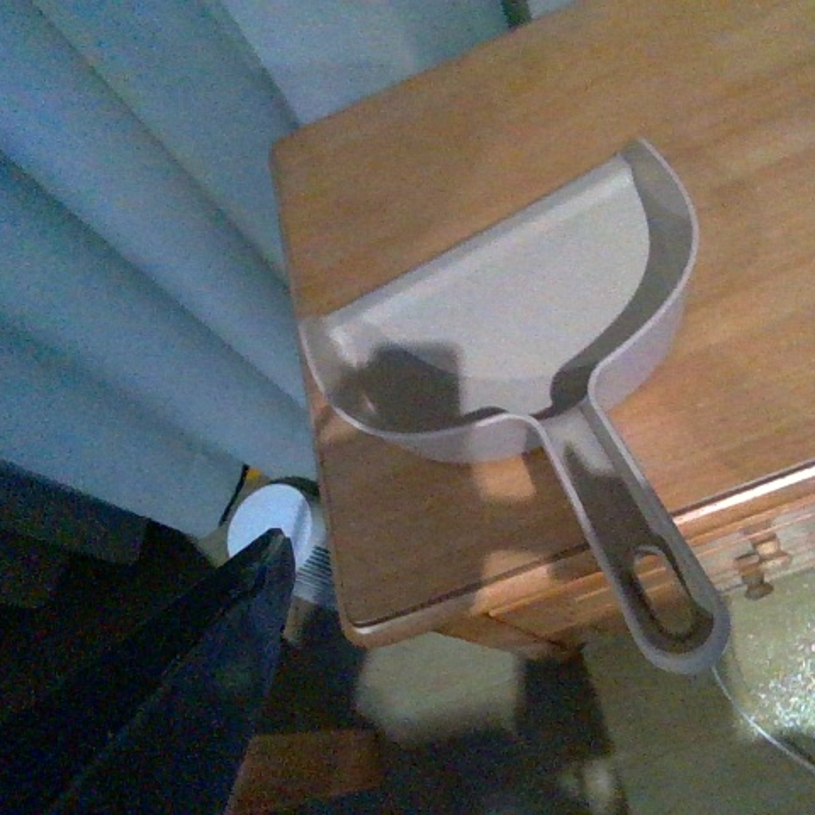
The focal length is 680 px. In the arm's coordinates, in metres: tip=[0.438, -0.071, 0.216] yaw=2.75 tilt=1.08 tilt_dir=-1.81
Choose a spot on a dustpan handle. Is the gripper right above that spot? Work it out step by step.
Dustpan handle: pixel (622, 513)
Spot straight below the gripper: (679, 779)
Error right in the image ~ 0.001 m
Error up in the image ~ 0.066 m
Image right, in the arm's axes = (cos(yaw), sin(yaw)) = (cos(2.75), sin(2.75)) = (-0.924, 0.382)
Image up, in the arm's axes = (-sin(yaw), cos(yaw)) = (-0.382, -0.924)
Move = error right * image right + error up * image up = 0.001 * (-0.924, 0.382) + 0.066 * (-0.382, -0.924) = (-0.026, -0.061) m
Goal = tip + move = (0.438, -0.071) + (-0.026, -0.061) = (0.412, -0.132) m
Length of the move = sqrt((-0.026)**2 + (-0.061)**2) = 0.066 m
Lined up (within 0.02 m)? 0.066 >= 0.02, so no
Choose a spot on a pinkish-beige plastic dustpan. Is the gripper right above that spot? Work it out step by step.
Pinkish-beige plastic dustpan: pixel (496, 352)
Spot straight below the gripper: (679, 779)
Error right in the image ~ -0.068 m
Error up in the image ~ 0.198 m
Image right, in the arm's axes = (cos(yaw), sin(yaw)) = (cos(2.75), sin(2.75)) = (-0.924, 0.382)
Image up, in the arm's axes = (-sin(yaw), cos(yaw)) = (-0.382, -0.924)
Move = error right * image right + error up * image up = -0.068 * (-0.924, 0.382) + 0.198 * (-0.382, -0.924) = (-0.013, -0.209) m
Goal = tip + move = (0.438, -0.071) + (-0.013, -0.209) = (0.425, -0.280) m
Length of the move = sqrt((-0.013)**2 + (-0.209)**2) = 0.209 m
Lined up (within 0.02 m)? 0.209 >= 0.02, so no
